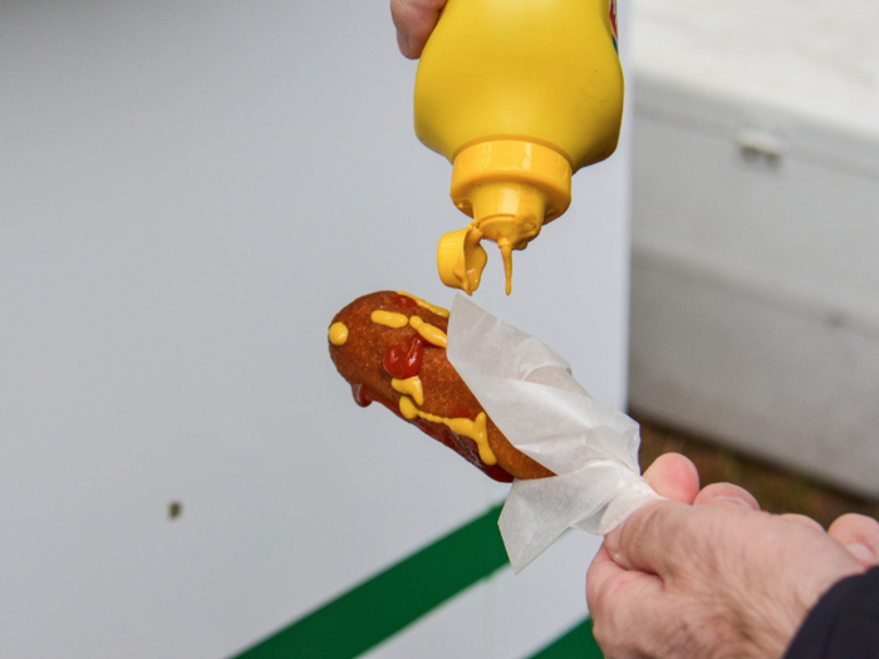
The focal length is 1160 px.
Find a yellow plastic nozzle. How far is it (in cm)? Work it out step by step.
Pixel: (501, 205)
Edges: (446, 284), (541, 146)
Apparent size = sqrt((541 - 446)^2 + (284 - 146)^2) = 168 px
Real size ≈ 5.7 cm
Depth = focal length * real size / apparent size = 1160 * 5.7 / 168 = 39.4 cm
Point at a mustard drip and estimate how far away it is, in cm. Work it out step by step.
Pixel: (456, 427)
Edges: (399, 401), (496, 458)
Apparent size = sqrt((496 - 399)^2 + (458 - 401)^2) = 113 px
Real size ≈ 4.4 cm
Depth = focal length * real size / apparent size = 1160 * 4.4 / 113 = 45.2 cm
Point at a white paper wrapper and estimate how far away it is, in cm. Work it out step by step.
Pixel: (546, 433)
Edges: (461, 295), (604, 531)
Apparent size = sqrt((604 - 461)^2 + (531 - 295)^2) = 276 px
Real size ≈ 10.0 cm
Depth = focal length * real size / apparent size = 1160 * 10.0 / 276 = 42.0 cm
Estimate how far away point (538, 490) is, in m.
0.43
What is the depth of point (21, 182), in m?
0.44
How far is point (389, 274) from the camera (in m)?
0.57
